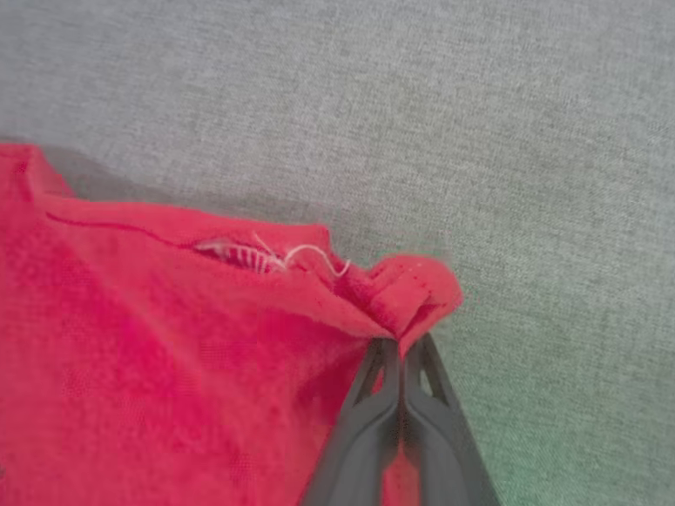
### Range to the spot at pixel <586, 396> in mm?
124 mm

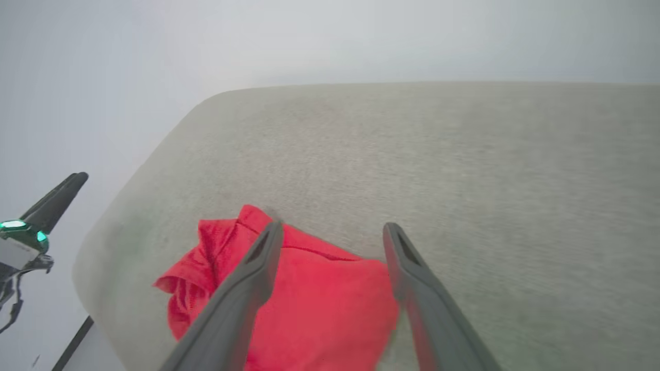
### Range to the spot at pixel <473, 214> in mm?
210 mm

